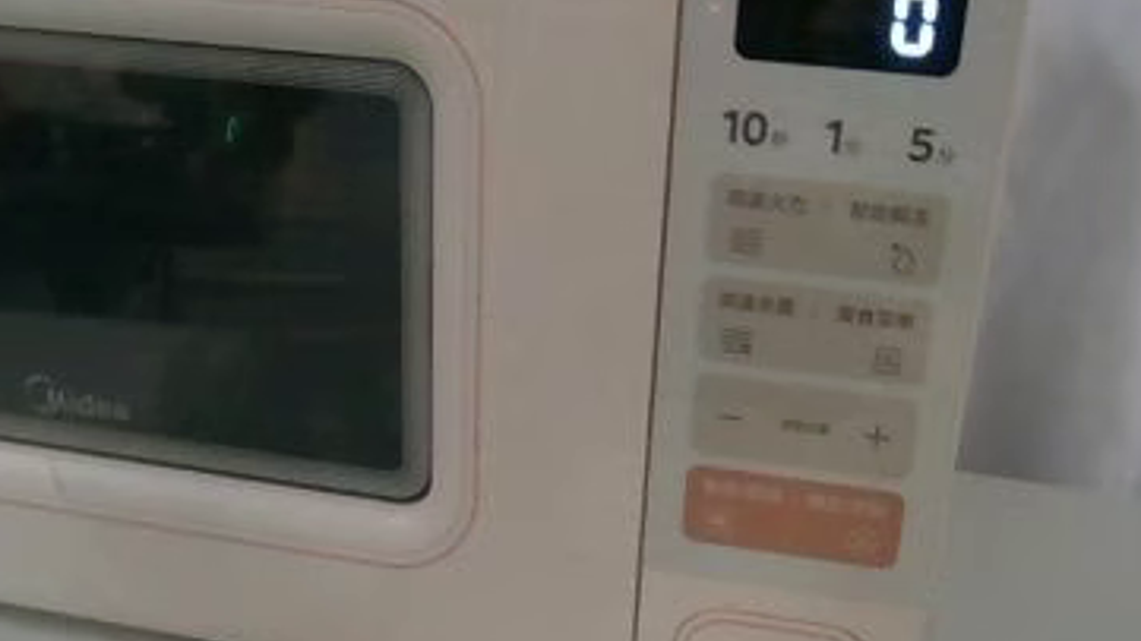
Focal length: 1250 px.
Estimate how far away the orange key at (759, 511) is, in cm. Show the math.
True size ≈ 5.9 cm
Edges: (683, 501), (899, 531)
Size in pixels = sqrt((899 - 683)^2 + (531 - 501)^2) = 218 px
Depth = focal length * true size / size in pixels = 1250 * 5.9 / 218 = 33.8 cm
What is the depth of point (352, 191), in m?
0.34
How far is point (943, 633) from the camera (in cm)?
45.6
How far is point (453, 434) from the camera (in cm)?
35.2
